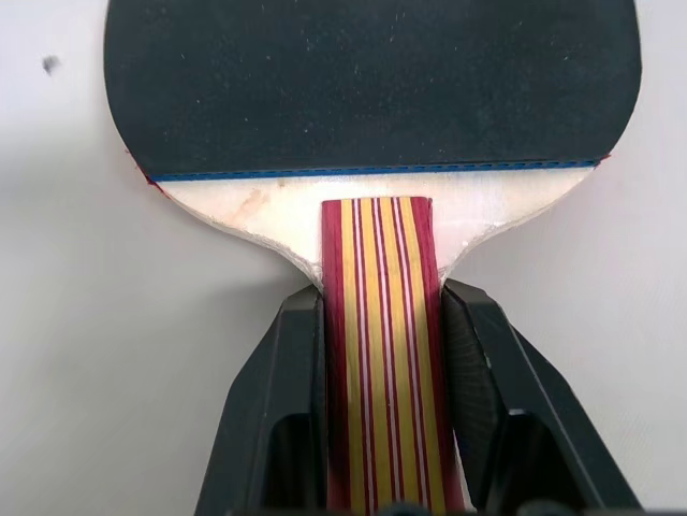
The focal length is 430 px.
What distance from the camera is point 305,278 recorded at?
112 millimetres

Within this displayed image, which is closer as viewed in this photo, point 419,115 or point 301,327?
point 301,327

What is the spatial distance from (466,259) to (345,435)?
0.203 feet

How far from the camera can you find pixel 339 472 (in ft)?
0.245

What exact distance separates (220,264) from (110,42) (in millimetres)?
60

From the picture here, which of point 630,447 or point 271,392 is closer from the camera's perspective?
point 271,392

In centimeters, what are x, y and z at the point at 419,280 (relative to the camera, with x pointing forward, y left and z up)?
(8.5, -1.7, -0.5)

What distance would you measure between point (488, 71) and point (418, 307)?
0.202 ft

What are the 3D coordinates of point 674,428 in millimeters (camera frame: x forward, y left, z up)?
(110, -89, -45)

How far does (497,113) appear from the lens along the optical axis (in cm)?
10.1

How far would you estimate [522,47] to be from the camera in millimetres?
102

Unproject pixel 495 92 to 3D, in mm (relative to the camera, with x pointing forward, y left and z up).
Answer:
(101, -38, 40)

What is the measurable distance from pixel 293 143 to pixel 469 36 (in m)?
0.051

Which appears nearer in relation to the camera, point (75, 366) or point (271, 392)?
point (271, 392)

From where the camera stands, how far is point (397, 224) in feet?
0.294

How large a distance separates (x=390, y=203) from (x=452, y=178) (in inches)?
0.71

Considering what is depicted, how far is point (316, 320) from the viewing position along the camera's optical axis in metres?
0.075

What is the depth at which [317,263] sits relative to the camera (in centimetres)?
9.2

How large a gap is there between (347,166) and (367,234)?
0.063 feet

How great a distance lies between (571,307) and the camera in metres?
0.115

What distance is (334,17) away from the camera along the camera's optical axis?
0.338 feet
